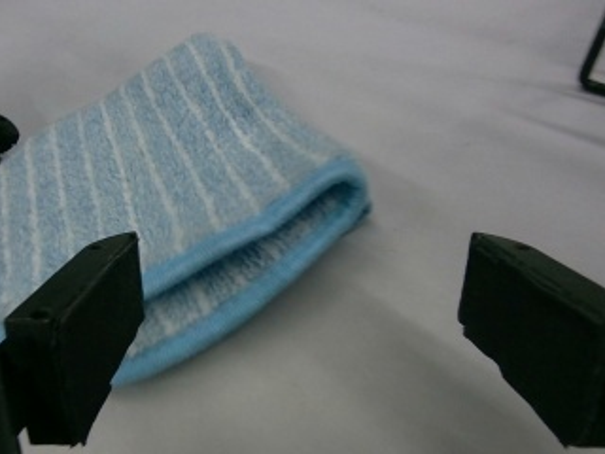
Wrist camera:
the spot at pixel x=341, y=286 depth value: 149 mm
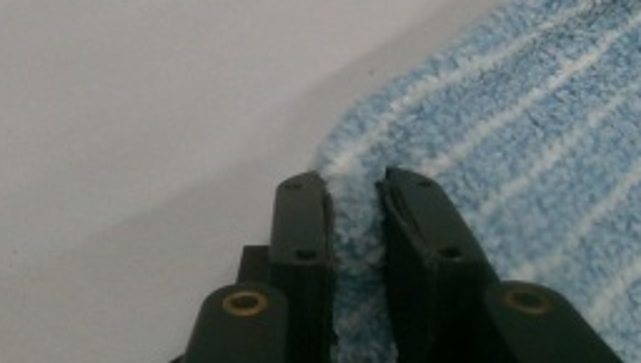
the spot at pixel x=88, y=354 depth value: 95 mm
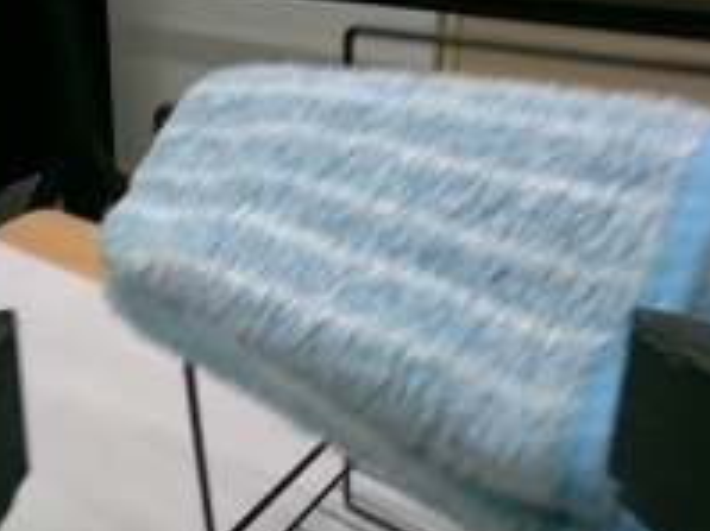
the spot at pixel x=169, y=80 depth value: 1842 mm
